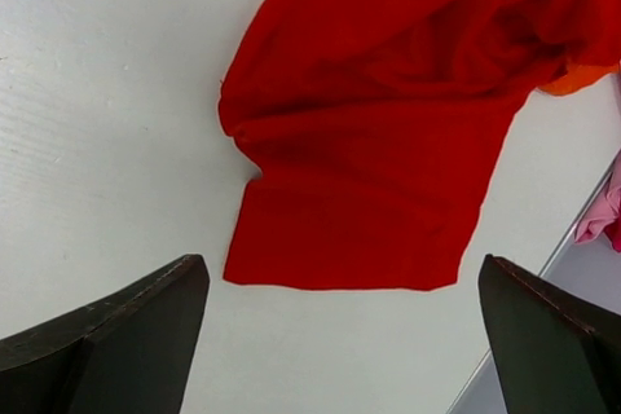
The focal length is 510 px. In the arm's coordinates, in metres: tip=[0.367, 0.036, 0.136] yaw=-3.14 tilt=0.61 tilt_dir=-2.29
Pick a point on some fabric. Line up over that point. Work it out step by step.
Fabric: at (419, 7)
Spot straight below the gripper: (241, 150)
Offset right in the image ≈ 0.083 m
Offset up in the image ≈ 0.064 m
Image right, in the arm's axes = (cos(yaw), sin(yaw)) = (cos(-3.14), sin(-3.14)) = (-1.000, -0.002)
Image up, in the arm's axes = (-sin(yaw), cos(yaw)) = (0.002, -1.000)
Move = offset right × image right + offset up × image up = 0.083 × (-1.000, -0.002) + 0.064 × (0.002, -1.000) = (-0.083, -0.064) m
Goal = tip + move = (0.367, 0.036) + (-0.083, -0.064) = (0.284, -0.028) m
Distance to move = √((-0.083)² + (-0.064)²) = 0.105 m
Lined up already (within 0.02 m)? 0.105 ≥ 0.02, so no
